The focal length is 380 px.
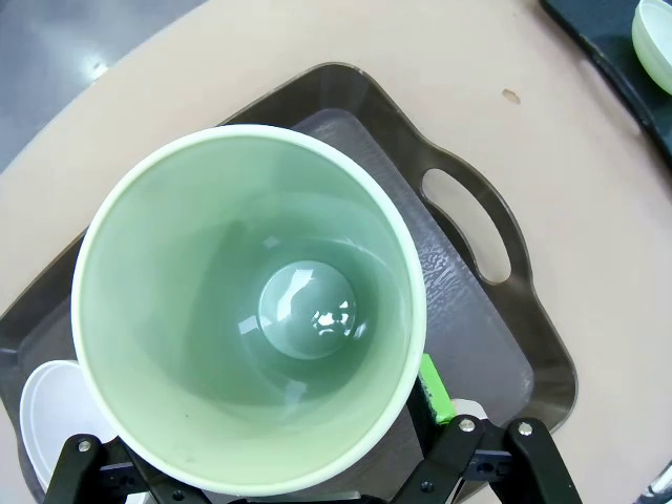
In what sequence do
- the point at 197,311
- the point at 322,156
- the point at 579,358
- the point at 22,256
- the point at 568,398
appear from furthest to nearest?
the point at 22,256
the point at 579,358
the point at 568,398
the point at 197,311
the point at 322,156

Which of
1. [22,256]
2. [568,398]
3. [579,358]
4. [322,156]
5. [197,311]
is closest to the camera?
[322,156]

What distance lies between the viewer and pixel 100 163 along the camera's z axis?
270 mm

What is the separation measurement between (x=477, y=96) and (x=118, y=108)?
29.6 cm

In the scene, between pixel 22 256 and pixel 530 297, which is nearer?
pixel 530 297

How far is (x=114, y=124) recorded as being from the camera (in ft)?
0.902

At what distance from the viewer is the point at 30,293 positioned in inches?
9.29

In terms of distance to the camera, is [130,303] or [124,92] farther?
[124,92]

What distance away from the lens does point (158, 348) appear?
0.102 m

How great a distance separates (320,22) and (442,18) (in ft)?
0.342

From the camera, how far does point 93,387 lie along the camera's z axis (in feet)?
0.228

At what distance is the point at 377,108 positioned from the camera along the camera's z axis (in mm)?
241

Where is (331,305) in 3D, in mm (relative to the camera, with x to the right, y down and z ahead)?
(2, 22, 189)

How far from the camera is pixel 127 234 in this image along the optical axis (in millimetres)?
86

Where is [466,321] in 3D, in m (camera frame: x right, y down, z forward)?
(0.089, 0.040, 0.232)

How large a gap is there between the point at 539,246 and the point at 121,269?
0.254 metres

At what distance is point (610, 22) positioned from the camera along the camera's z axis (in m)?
0.261

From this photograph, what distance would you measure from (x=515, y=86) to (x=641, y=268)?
0.179m

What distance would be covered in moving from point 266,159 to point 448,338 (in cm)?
18.5

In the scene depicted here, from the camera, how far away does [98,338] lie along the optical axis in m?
0.077

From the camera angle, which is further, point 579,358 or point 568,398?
point 579,358

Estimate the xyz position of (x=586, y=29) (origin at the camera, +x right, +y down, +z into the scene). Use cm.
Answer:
(25.2, -22.4, 26.0)

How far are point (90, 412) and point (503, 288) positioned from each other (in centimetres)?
30.7
